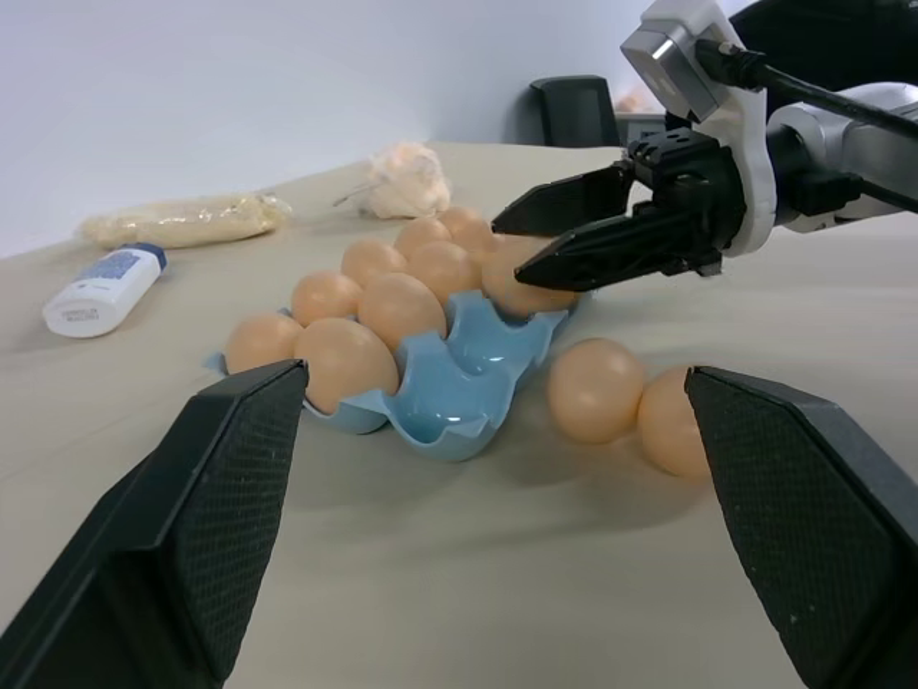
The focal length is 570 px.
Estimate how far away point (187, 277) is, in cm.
47.1
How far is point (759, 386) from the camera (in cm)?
8.4
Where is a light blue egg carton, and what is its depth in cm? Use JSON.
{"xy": [448, 409], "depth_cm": 22.8}
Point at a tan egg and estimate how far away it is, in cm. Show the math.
Pixel: (597, 376)
Edges: (595, 339), (595, 442)
Span in pixels = 442 - 339 = 103 px
Physical span: about 4.2 cm
Distance from the camera = focal length * physical span / span in pixels = 570 * 4.2 / 103 = 23.2 cm
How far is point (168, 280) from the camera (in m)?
0.47
